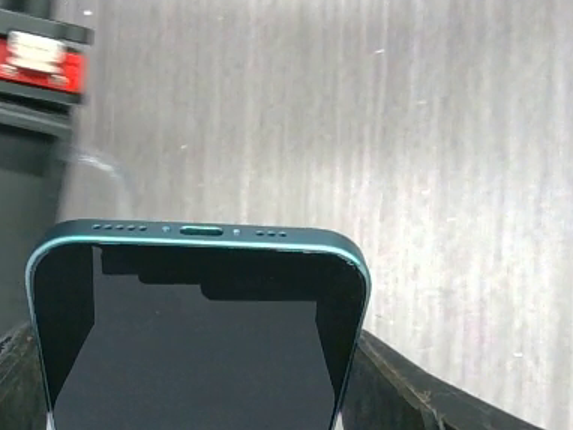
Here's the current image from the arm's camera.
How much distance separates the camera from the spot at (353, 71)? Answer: 315 mm.
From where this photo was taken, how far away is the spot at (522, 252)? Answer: 308 mm.
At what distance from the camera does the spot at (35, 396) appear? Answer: 116 mm.
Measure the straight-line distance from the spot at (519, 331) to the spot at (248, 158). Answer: 162 mm.
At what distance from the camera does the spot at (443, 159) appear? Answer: 312 mm.
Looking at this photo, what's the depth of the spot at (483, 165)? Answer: 312 mm.
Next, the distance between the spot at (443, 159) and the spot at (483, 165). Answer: 20 mm.
